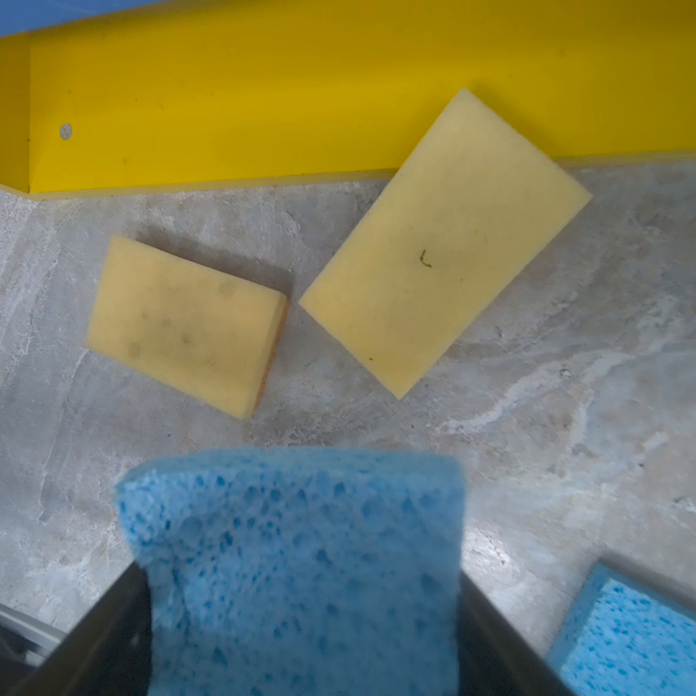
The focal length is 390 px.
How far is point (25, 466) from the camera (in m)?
0.291
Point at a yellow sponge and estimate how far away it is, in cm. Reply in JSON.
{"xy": [478, 201], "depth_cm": 17.2}
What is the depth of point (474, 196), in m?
0.172
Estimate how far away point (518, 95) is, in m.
0.181
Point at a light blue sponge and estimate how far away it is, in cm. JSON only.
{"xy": [632, 646], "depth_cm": 17.4}
